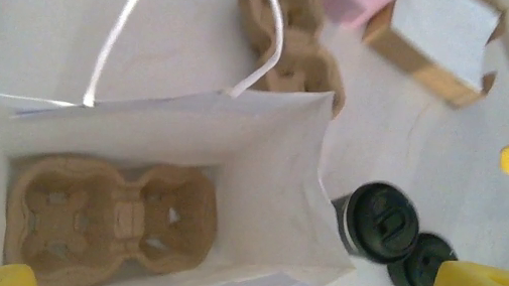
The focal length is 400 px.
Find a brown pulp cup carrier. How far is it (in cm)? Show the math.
Pixel: (79, 221)
Edge pixels: (110, 164), (110, 277)
Span in the image = 277 - 164 = 113 px
True span ≈ 10.1 cm
Distance = focal length · true span / span in the image = 400 · 10.1 / 113 = 35.8 cm
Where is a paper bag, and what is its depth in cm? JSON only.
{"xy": [253, 140], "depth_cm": 34.5}
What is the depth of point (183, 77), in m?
0.52
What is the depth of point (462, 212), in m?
0.61
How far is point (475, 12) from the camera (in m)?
0.69
